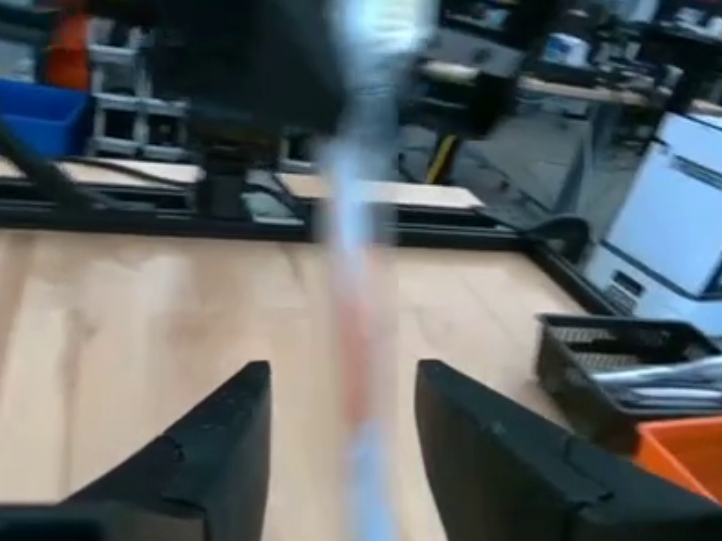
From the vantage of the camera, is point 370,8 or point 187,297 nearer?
point 370,8

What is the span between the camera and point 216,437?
7.1 centimetres

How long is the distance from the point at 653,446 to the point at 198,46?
0.36 metres

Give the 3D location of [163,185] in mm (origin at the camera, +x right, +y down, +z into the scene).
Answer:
(-221, -95, 637)

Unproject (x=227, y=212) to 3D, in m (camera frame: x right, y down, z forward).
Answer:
(-0.136, -0.058, 0.584)

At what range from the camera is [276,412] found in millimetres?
397

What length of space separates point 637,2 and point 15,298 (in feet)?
9.85

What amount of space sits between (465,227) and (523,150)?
10.973 feet

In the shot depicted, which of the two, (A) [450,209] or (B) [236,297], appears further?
(A) [450,209]

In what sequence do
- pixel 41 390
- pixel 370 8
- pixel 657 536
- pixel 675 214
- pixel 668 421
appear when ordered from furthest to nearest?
pixel 675 214 → pixel 668 421 → pixel 41 390 → pixel 370 8 → pixel 657 536

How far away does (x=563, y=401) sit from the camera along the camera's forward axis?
47.1 cm

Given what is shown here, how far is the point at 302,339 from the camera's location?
477mm

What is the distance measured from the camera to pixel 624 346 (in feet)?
1.74

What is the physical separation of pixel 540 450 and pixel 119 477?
4.8 centimetres

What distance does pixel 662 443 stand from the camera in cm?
40.2

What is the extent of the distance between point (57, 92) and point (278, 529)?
2.13 meters

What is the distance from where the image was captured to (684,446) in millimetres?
416

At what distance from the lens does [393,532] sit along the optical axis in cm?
34.1

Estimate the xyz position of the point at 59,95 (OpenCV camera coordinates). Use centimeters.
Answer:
(-109.3, -63.5, 201.8)

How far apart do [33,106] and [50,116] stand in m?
0.07

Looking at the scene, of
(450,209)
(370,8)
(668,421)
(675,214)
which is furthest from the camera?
(675,214)

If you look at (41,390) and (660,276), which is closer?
(41,390)

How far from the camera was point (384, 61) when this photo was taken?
13.2 cm
